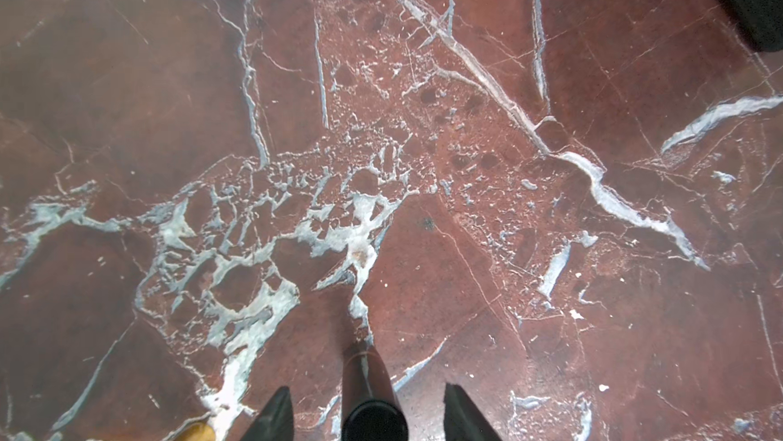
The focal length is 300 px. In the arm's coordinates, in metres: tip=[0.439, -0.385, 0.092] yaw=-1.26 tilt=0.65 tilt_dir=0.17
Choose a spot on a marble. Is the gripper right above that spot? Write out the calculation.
Marble: at (475, 161)
Where the gripper would land: (369, 398)
Gap right in the picture ≈ 0.073 m
Gap up in the picture ≈ 0.102 m
Picture right, in the arm's axes = (cos(yaw), sin(yaw)) = (cos(-1.26), sin(-1.26)) = (0.306, -0.952)
Picture up, in the arm's axes = (-sin(yaw), cos(yaw)) = (0.952, 0.306)
Move = gap right · picture right + gap up · picture up = 0.073 · (0.306, -0.952) + 0.102 · (0.952, 0.306) = (0.119, -0.038) m
New position = tip + move = (0.439, -0.385) + (0.119, -0.038) = (0.558, -0.423) m
Distance to move = √(0.119² + (-0.038)²) = 0.125 m
Lined up (within 0.02 m)? 0.125 ≥ 0.02, so no
